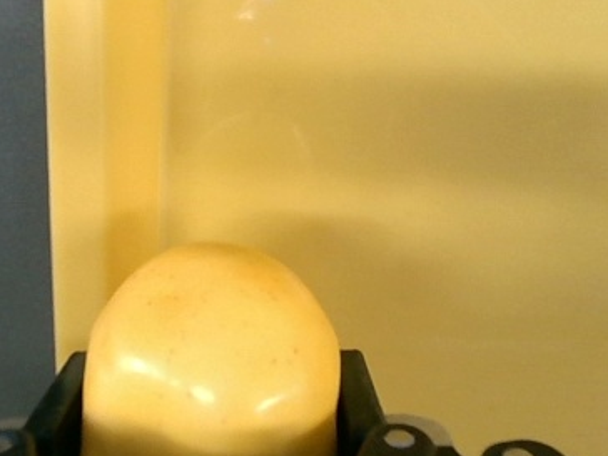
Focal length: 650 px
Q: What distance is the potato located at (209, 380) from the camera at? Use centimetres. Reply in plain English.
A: The potato located at (209, 380) appears at a camera distance of 12.3 centimetres.
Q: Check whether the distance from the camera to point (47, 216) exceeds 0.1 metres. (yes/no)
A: yes
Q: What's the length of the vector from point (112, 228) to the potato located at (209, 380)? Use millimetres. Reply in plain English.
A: The estimated distance from the potato located at (209, 380) to point (112, 228) is 60 millimetres.
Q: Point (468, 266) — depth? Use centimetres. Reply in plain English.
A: The depth of point (468, 266) is 20.0 centimetres.
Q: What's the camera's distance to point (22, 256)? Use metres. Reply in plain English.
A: The range from the camera to point (22, 256) is 0.197 metres.
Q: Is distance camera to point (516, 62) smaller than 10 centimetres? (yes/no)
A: no
